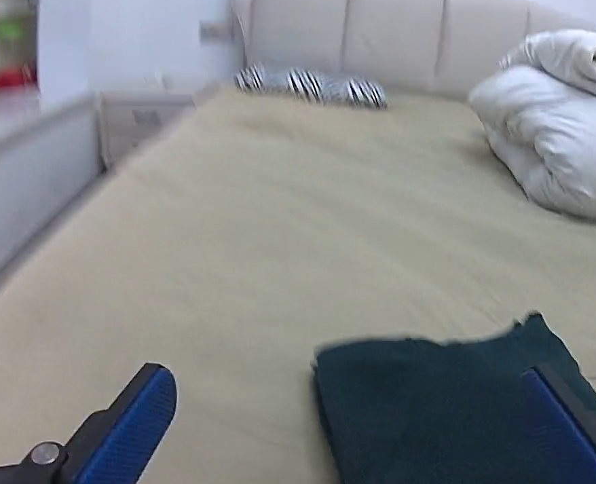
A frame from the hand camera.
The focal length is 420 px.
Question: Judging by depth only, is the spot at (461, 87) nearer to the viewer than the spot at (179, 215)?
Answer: no

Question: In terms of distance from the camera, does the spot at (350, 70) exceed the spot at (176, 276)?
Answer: yes

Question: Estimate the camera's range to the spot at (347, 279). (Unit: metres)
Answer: 0.44 metres

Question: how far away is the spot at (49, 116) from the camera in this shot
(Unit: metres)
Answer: 1.37 metres

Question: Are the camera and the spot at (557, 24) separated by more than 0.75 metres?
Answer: yes

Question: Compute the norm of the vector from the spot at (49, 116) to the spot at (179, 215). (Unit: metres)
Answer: 1.26 metres

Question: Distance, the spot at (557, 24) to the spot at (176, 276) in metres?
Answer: 2.11 metres

